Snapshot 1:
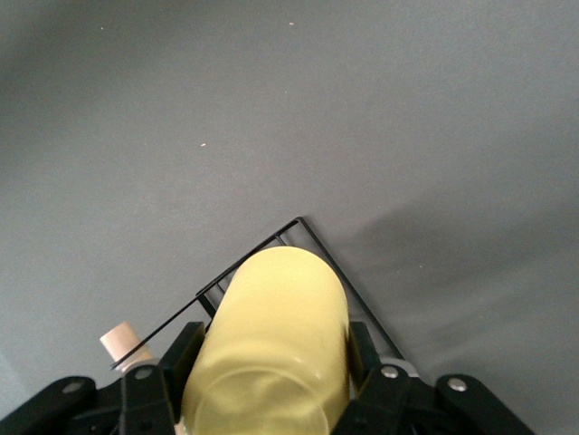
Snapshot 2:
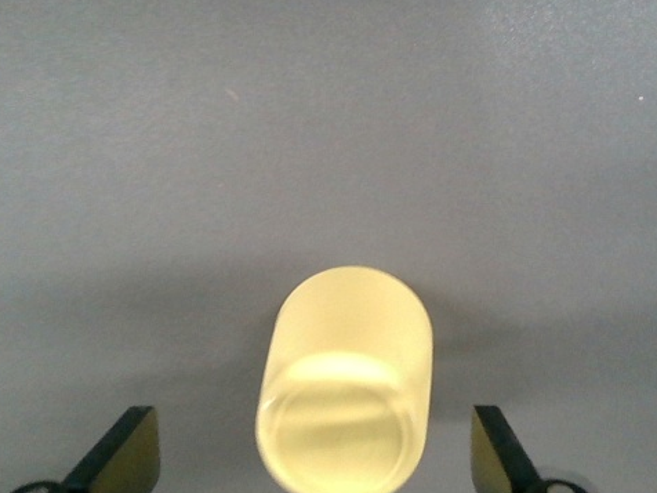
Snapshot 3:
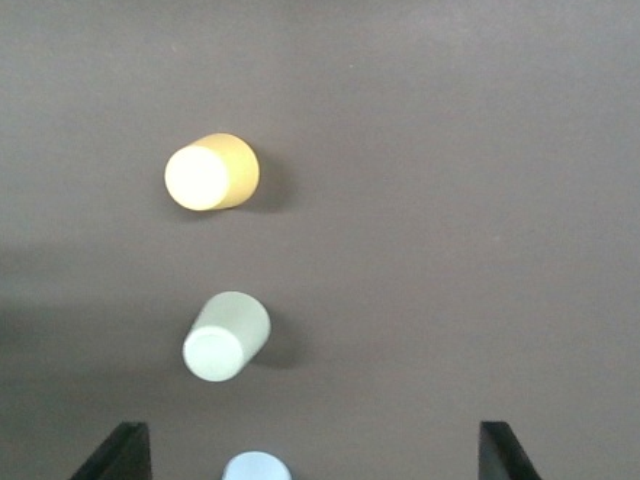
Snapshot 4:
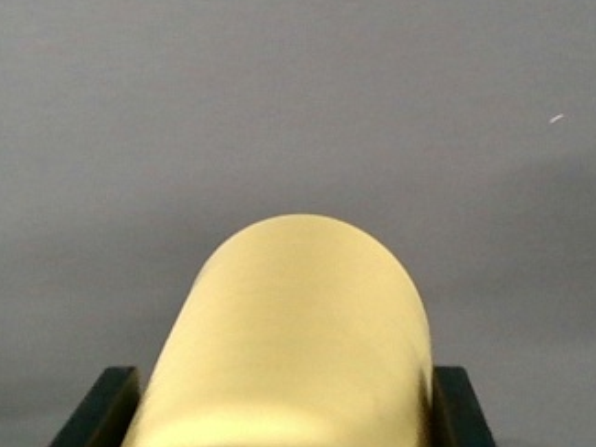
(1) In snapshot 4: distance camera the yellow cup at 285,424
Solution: ~120 millimetres
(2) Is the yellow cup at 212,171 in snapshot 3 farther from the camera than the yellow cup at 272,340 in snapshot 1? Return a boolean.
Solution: True
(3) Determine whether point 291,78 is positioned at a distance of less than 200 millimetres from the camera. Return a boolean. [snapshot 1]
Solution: False
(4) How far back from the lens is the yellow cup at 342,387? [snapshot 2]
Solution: ~175 millimetres
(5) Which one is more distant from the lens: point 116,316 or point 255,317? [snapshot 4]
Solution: Point 116,316
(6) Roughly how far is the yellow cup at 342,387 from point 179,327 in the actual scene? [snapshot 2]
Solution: ~117 millimetres
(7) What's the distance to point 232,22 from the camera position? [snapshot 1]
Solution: ~304 millimetres
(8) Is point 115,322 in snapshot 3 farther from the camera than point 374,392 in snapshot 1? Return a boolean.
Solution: True
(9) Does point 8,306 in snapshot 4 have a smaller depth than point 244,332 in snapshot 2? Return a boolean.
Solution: False
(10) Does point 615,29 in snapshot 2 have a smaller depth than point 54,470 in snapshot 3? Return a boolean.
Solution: True
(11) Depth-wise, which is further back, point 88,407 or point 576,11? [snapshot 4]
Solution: Point 576,11
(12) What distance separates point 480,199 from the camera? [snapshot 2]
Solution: ~241 millimetres
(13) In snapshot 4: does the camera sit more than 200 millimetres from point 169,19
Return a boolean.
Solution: True
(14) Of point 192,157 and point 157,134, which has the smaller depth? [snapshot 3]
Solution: Point 192,157
